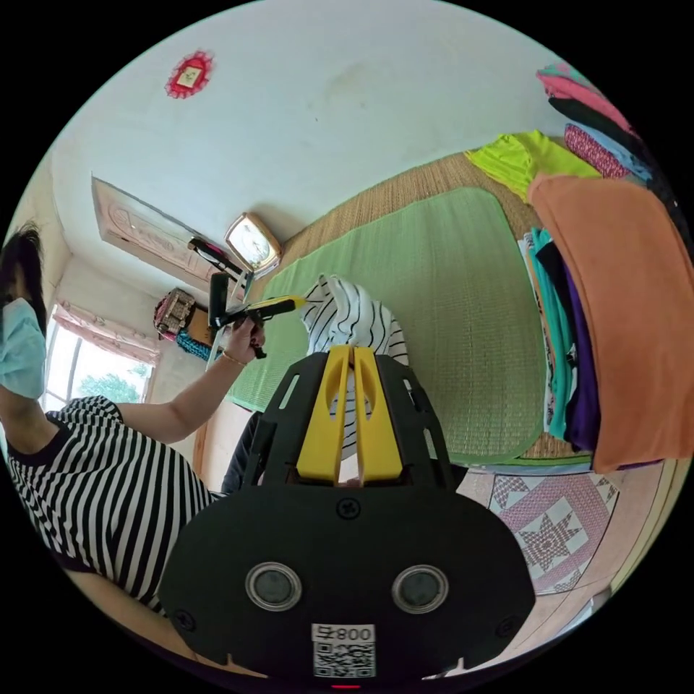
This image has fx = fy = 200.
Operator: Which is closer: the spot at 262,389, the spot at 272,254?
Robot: spot at 262,389
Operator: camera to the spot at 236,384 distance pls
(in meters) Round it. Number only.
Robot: 0.95
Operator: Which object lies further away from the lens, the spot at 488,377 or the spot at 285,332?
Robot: spot at 285,332
